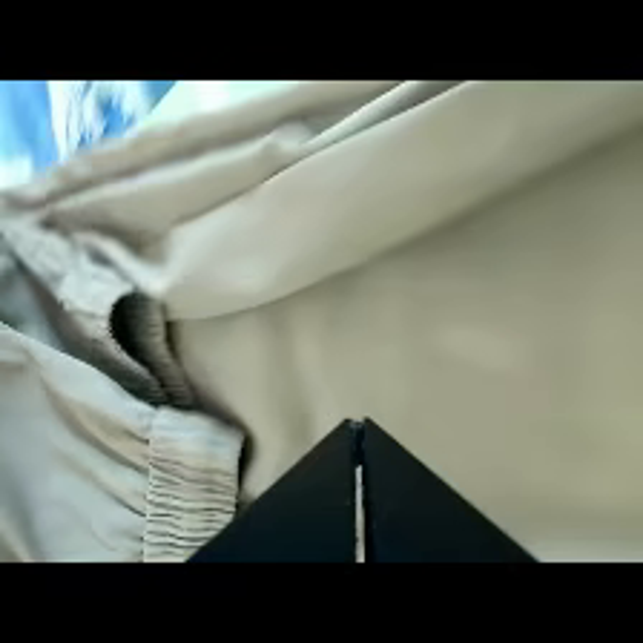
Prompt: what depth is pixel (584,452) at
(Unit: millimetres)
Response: approx. 251mm

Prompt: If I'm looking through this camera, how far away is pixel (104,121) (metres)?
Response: approx. 0.338m

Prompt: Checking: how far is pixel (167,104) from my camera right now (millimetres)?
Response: approx. 308mm

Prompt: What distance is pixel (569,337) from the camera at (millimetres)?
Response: approx. 240mm

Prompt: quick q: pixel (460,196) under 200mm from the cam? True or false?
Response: false

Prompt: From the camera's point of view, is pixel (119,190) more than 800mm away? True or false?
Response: false

